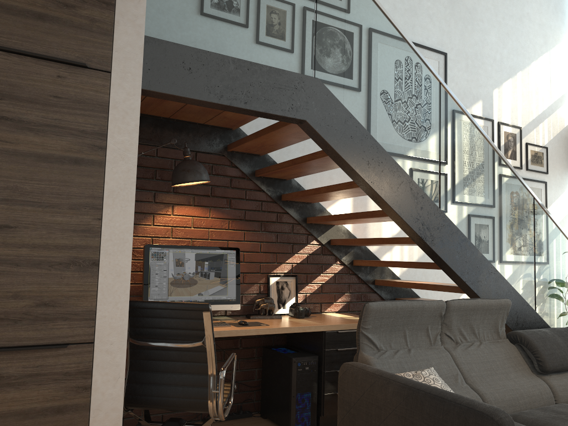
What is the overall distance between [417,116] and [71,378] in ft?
8.45

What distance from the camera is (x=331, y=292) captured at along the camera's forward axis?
429 cm

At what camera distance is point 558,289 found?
3.99m

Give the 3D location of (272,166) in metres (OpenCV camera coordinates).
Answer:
(-0.09, -0.35, 3.72)

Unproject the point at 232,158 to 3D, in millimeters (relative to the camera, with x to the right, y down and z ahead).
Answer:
(-409, -430, 3875)

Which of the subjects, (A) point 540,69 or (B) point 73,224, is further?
(A) point 540,69

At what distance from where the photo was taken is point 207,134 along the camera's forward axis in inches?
149

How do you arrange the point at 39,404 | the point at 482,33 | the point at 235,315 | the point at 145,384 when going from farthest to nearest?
the point at 482,33 → the point at 235,315 → the point at 145,384 → the point at 39,404

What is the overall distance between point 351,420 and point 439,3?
4390 mm

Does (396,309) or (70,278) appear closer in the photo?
(70,278)

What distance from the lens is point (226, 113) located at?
3440 millimetres

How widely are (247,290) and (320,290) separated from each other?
0.69 m

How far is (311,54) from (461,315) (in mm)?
1888

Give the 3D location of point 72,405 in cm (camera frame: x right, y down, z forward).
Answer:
(-85, 77, 198)

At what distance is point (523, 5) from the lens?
5.93m

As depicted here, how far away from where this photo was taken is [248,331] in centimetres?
321

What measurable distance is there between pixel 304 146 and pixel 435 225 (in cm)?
143

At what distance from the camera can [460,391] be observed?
2.80 meters

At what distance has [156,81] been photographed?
7.84 feet

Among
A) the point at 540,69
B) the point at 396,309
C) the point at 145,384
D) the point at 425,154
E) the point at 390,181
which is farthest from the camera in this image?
the point at 540,69

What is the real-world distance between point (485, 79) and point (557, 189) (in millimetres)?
1733

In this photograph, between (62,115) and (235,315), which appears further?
(235,315)

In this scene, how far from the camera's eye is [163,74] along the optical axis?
2.41 m
